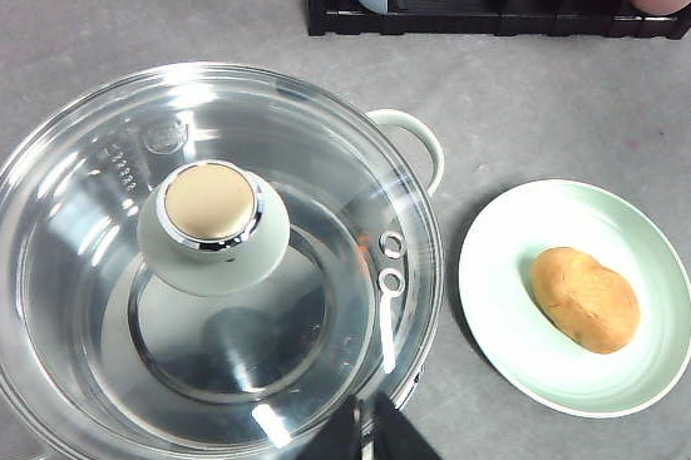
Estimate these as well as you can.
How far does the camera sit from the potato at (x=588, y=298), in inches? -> Looks like 17.6 inches.
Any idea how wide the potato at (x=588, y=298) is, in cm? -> I'd estimate 6.0 centimetres.
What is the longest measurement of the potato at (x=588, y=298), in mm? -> That's around 94 millimetres.
